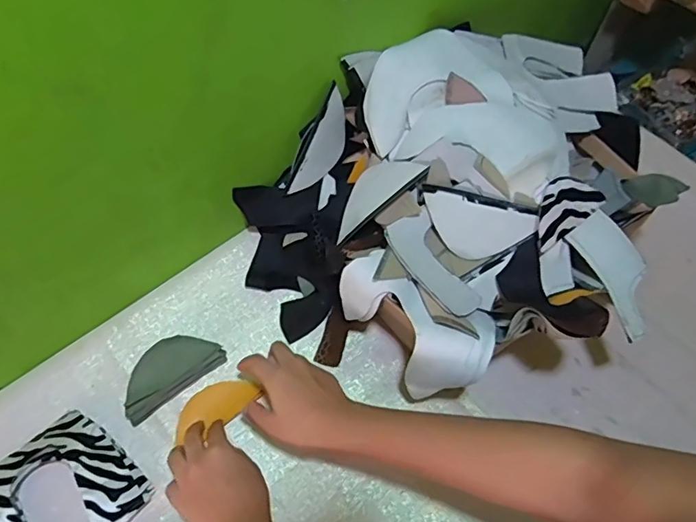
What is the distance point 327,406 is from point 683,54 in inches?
43.09

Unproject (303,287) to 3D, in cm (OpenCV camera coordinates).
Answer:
(-5.5, 3.2, 64.7)

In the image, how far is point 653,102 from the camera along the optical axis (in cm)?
93.1

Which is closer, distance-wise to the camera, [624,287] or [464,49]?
[624,287]

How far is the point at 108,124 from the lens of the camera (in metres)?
0.441

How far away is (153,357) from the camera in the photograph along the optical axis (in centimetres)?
57.7

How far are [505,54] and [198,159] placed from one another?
1.359 feet

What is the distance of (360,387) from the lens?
0.587 metres

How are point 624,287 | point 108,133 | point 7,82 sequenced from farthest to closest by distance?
point 624,287 → point 108,133 → point 7,82

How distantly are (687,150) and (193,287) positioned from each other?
0.837 m

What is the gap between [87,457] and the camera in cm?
52.1

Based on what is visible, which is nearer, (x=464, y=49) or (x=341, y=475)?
(x=341, y=475)

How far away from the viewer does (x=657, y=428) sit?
1.907 feet

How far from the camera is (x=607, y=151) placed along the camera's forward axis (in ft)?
2.055

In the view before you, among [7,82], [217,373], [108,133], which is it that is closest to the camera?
[7,82]

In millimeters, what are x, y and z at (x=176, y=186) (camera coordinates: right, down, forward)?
(-182, -80, 552)

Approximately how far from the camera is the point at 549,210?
1.734 feet

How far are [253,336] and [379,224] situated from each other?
0.199 metres

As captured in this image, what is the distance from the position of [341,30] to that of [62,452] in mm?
521

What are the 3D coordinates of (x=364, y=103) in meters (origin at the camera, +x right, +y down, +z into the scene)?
(0.020, -0.190, 0.626)

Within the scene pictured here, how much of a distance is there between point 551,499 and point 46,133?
476 millimetres

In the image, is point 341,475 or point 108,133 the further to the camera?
point 341,475

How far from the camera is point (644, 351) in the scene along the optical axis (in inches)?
24.28
